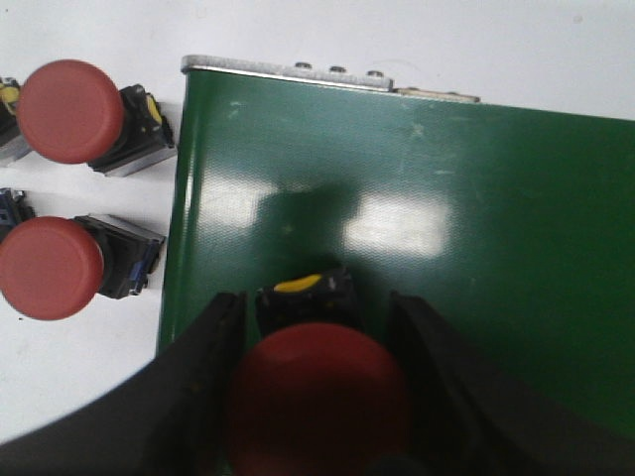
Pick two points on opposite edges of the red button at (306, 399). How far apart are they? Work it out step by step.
True size ≈ 3.7 cm
Opposite edges: (227, 399), (406, 399)
Size in pixels = 406 - 227 = 179 px
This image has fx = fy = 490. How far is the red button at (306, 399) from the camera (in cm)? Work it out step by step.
Depth = focal length * true size / size in pixels = 490 * 3.7 / 179 = 10.1 cm
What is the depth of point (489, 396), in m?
0.077
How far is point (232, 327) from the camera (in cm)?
10.8
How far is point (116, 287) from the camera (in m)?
0.217
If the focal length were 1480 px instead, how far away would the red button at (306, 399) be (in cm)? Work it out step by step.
Depth = focal length * true size / size in pixels = 1480 * 3.7 / 179 = 30.6 cm
